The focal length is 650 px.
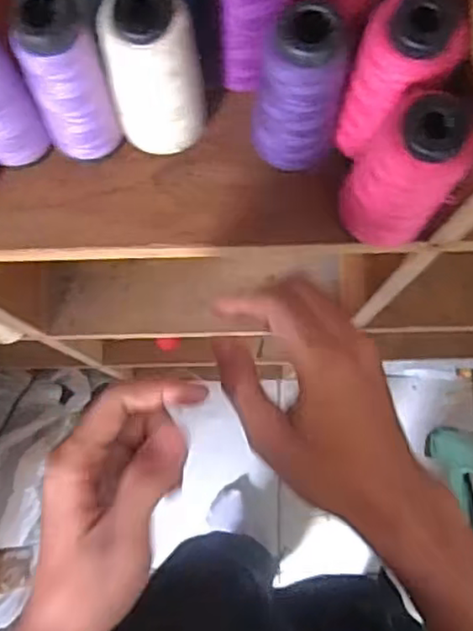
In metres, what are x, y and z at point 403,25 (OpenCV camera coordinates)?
(0.077, -0.133, 0.298)

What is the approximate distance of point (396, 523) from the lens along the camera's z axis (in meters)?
0.309

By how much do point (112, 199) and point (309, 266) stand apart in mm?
329

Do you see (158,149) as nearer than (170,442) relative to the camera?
No

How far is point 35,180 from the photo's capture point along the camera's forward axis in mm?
395

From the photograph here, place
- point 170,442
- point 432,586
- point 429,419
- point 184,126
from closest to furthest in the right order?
point 170,442
point 432,586
point 184,126
point 429,419

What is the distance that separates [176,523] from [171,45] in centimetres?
111.2

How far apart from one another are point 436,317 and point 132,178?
1.609 ft

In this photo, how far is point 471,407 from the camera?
1.341 metres

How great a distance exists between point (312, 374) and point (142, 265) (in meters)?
0.442

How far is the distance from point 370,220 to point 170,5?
0.501 feet

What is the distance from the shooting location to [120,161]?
1.325 ft

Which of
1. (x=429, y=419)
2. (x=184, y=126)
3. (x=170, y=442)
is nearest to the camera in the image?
(x=170, y=442)

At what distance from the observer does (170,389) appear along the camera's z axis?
12.08 inches

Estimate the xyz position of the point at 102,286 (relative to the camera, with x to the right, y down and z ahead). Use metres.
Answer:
(-0.147, -0.033, 0.706)

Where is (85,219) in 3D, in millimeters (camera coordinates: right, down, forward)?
(-93, -59, 394)

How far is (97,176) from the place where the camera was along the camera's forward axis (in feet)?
1.314

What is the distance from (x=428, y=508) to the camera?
0.320 meters

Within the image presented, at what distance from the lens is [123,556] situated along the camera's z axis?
10.94 inches

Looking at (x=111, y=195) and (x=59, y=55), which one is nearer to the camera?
(x=59, y=55)

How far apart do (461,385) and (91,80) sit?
1197mm

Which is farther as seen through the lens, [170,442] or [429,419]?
[429,419]

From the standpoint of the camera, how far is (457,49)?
302 millimetres
